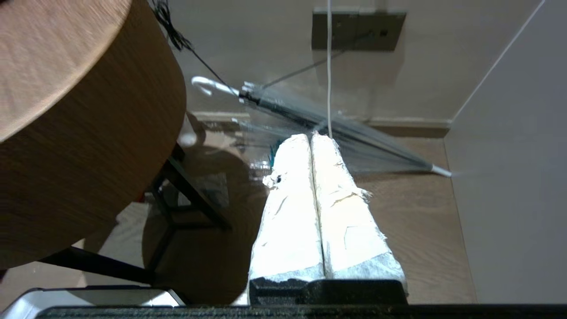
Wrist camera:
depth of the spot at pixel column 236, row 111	34 inches
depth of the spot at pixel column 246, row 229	31 inches
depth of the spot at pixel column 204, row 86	28 inches
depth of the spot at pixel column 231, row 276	28 inches
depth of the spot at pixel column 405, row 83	28 inches
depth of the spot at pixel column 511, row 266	22 inches
